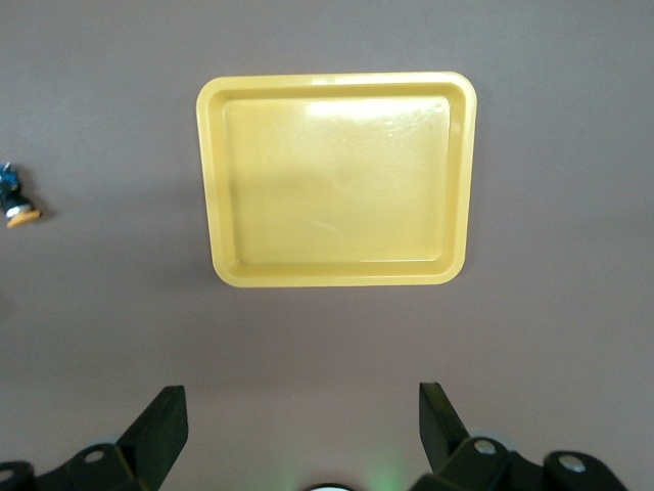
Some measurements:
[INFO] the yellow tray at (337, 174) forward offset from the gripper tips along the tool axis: 36.4 centimeters
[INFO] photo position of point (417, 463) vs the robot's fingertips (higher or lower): lower
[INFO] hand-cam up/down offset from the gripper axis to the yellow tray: up 11.2 centimeters
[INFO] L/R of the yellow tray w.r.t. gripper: right
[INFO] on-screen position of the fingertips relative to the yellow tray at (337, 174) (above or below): below
